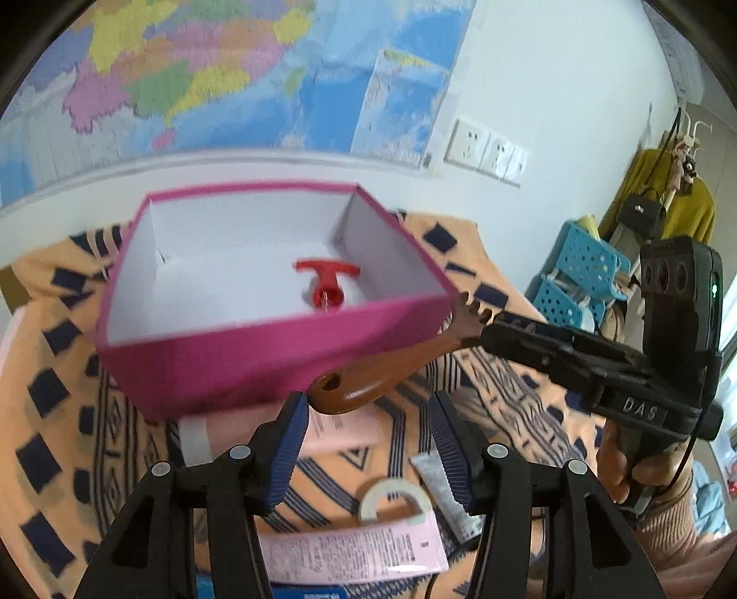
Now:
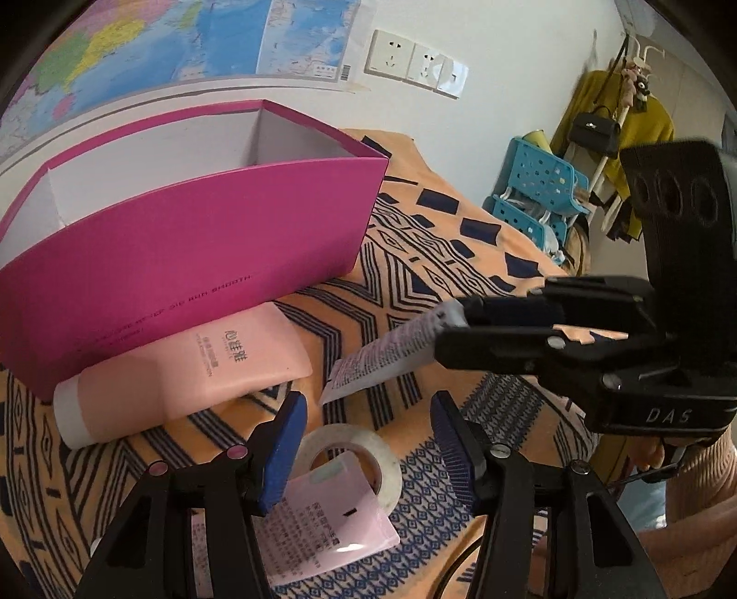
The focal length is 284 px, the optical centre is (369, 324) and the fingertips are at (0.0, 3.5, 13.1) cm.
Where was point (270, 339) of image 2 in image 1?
[356, 414]
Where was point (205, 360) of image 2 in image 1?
[314, 425]
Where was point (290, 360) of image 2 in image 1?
[369, 431]
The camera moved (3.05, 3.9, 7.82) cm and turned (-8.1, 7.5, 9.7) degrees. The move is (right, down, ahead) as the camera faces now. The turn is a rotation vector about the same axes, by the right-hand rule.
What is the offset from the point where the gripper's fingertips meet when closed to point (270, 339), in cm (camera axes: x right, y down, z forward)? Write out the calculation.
Match in image 1: (356, 414)
Lens distortion: too large to triangulate
Depth ~ 16.4 cm
Right of the camera ~ -6.0 cm
Down from the camera ~ 0.9 cm
Offset = (right, down, depth) - fingertips = (-6.0, 0.9, 16.4) - (0.0, 3.5, 13.1) = (-6.0, -2.6, 3.3) cm
Would the fingertips close on that exact spot? no
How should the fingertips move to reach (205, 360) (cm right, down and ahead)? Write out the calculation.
Match in image 1: (314, 425)
Lens distortion: too large to triangulate
Depth ~ 13.6 cm
Right of the camera ~ -9.0 cm
Down from the camera ~ 2.0 cm
Offset = (right, down, depth) - fingertips = (-9.0, 2.0, 13.6) - (0.0, 3.5, 13.1) = (-9.0, -1.5, 0.5) cm
Would the fingertips close on that exact spot? no
